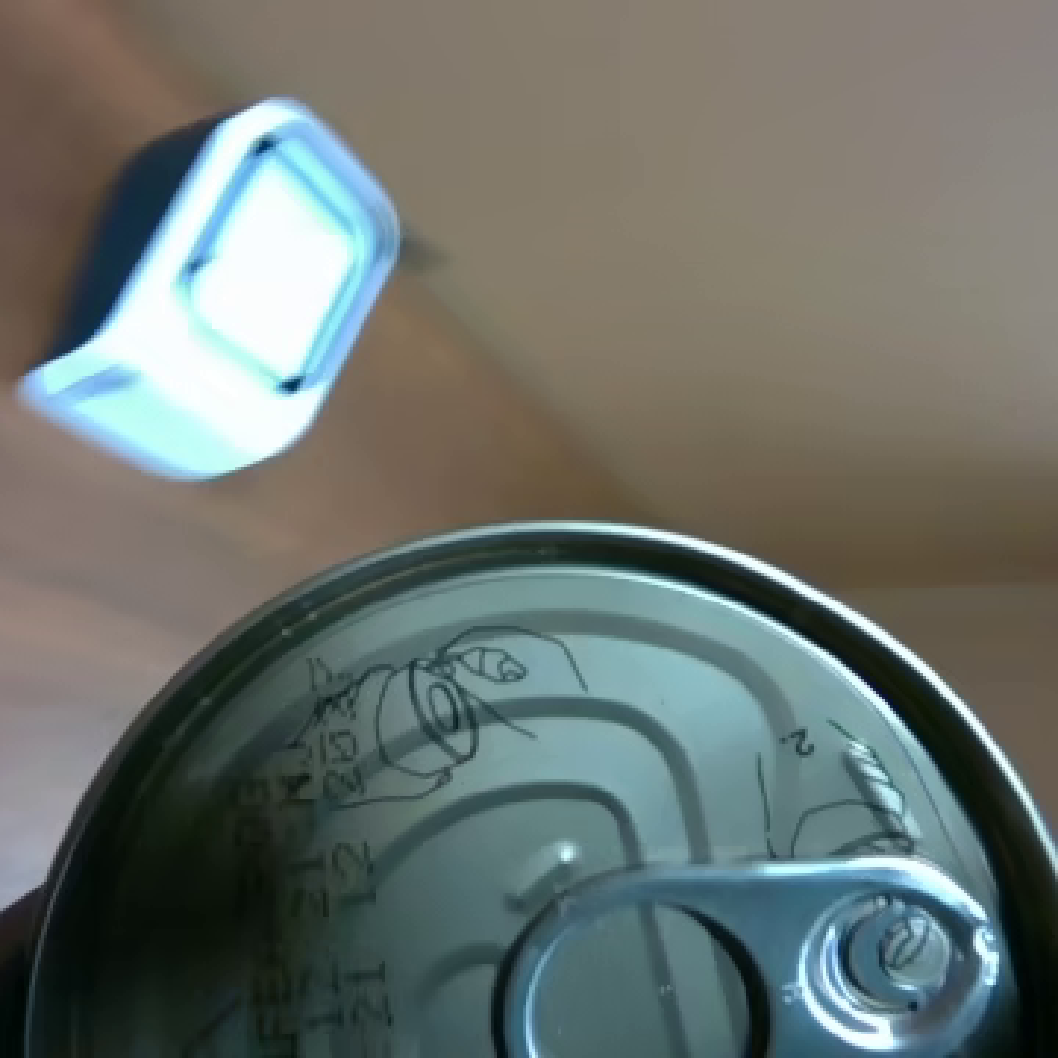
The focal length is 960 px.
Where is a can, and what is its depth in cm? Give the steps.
Pixel: (553, 803)
Endpoints: (92, 790), (1021, 790)
Size in pixels = 1021 - 92 = 929 px
Physical size: about 6.7 cm
Depth = focal length * physical size / size in pixels = 960 * 6.7 / 929 = 6.9 cm
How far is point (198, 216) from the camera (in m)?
0.322
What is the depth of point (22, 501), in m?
0.337
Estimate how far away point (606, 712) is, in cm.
7.0
